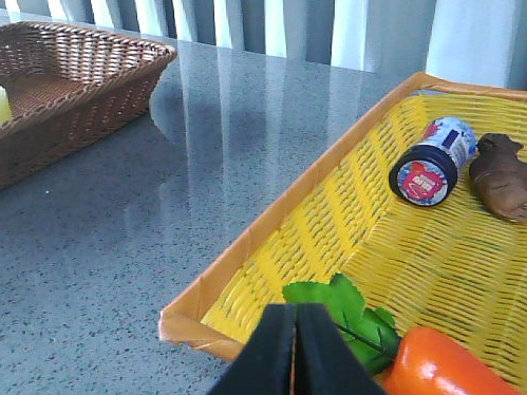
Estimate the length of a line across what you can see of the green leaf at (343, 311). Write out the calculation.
Real size ~ 5.7 cm
Edge pixels: (309, 282), (394, 355)
Size in pixels = sqrt((394 - 309)**2 + (355 - 282)**2) = 112 px
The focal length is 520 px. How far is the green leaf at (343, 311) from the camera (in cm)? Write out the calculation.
Depth = focal length * real size / size in pixels = 520 * 5.7 / 112 = 26.5 cm
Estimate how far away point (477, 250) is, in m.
0.38
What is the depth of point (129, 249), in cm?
38.5
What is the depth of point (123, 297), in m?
0.34
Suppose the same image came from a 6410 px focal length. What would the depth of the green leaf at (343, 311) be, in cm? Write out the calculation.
Depth = focal length * real size / size in pixels = 6410 * 5.7 / 112 = 326.2 cm
